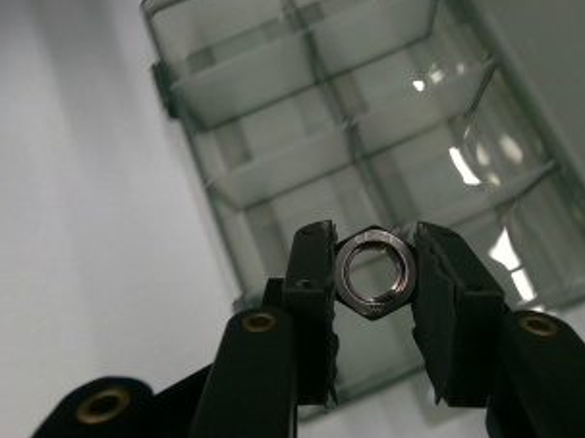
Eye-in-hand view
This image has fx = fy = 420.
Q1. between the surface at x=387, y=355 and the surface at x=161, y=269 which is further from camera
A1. The surface at x=161, y=269

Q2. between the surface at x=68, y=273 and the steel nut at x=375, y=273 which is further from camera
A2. The surface at x=68, y=273

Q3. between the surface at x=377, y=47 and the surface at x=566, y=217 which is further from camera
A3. The surface at x=377, y=47

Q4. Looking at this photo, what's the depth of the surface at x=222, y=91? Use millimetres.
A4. 199 mm

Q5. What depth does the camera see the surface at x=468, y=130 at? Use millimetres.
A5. 198 mm

